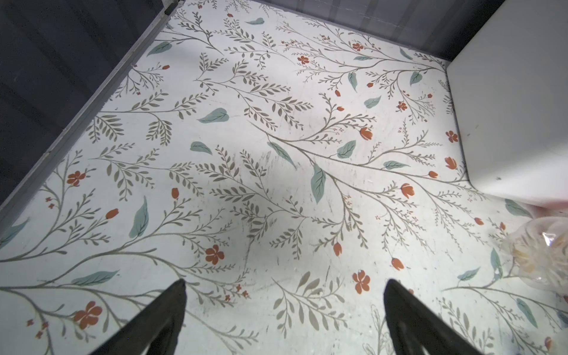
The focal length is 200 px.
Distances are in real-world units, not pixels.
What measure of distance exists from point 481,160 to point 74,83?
1.538 ft

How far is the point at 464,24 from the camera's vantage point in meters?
0.311

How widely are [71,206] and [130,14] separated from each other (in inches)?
10.90

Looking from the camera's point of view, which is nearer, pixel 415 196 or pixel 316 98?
pixel 415 196

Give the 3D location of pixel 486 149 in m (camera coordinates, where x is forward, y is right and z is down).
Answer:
(0.207, 0.210, -0.027)

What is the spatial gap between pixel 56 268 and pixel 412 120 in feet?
1.226

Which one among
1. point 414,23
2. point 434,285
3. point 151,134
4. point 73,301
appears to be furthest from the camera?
point 414,23

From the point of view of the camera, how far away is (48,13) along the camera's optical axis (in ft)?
0.659

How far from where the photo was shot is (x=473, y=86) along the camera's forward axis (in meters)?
0.231

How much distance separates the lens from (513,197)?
0.671ft

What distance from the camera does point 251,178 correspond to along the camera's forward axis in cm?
19.7

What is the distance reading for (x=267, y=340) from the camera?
0.492 ft

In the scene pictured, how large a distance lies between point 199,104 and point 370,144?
0.198 metres

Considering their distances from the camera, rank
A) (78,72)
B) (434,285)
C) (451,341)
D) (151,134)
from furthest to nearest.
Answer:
(78,72), (151,134), (434,285), (451,341)

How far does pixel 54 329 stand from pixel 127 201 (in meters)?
0.089

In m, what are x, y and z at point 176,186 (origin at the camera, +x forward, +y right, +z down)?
(0.185, -0.099, 0.008)

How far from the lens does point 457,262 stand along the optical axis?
0.191 meters

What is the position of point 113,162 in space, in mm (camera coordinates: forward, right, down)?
(186, -158, -13)

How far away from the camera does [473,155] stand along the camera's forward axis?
0.722ft

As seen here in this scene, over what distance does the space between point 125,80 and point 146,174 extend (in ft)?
0.380

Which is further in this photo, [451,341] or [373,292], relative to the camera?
[373,292]

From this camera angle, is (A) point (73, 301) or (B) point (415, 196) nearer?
(A) point (73, 301)

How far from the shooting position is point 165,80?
0.229 meters
